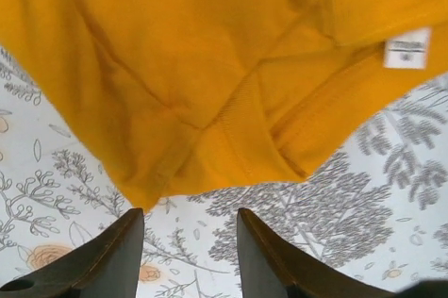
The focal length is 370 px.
Question: To get the small white tag at pixel (406, 48) more centred, should the arm rotate the camera a bit right?
Answer: yes

Question: Which direction, right or left, do you sweep the small white tag at pixel (406, 48) to get it closer to the gripper, as the camera sees it?
Answer: left

